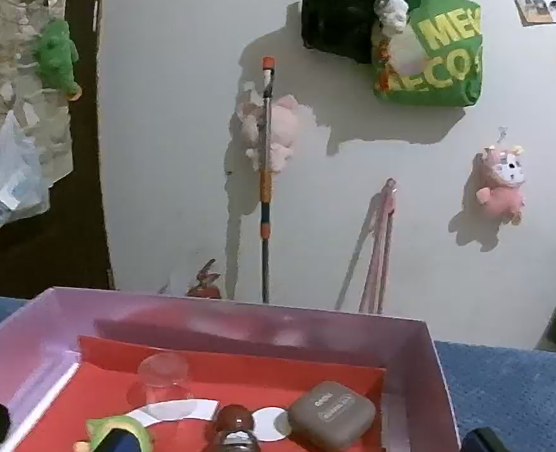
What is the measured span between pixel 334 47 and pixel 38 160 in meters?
0.867

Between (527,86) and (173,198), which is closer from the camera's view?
(527,86)

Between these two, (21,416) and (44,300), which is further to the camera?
(44,300)

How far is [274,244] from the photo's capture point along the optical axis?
1.355m

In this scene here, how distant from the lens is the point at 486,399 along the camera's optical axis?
256 mm

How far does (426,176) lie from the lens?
3.891 ft

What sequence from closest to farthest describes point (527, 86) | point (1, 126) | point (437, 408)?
point (437, 408)
point (1, 126)
point (527, 86)

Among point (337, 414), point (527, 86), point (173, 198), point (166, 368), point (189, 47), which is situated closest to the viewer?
point (337, 414)

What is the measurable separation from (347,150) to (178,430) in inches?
43.20

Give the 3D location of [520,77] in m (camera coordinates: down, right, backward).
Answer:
(-0.540, 0.761, -1.026)

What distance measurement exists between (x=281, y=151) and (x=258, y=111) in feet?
0.485

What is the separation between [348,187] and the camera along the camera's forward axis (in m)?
1.251

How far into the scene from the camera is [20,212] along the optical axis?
0.877 metres

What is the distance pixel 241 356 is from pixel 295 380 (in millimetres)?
44

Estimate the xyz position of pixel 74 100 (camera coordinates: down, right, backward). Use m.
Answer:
(-0.480, -0.701, -1.185)

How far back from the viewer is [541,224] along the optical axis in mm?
1136

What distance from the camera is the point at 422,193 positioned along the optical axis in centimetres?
120.4

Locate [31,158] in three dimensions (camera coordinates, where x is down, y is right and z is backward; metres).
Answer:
(-0.221, -0.652, -0.883)

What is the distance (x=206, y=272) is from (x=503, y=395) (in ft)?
3.979

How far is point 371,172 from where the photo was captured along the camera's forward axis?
1221 mm

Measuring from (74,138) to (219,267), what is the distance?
0.724m

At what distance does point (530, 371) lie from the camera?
0.951ft

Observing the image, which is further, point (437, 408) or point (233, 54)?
point (233, 54)
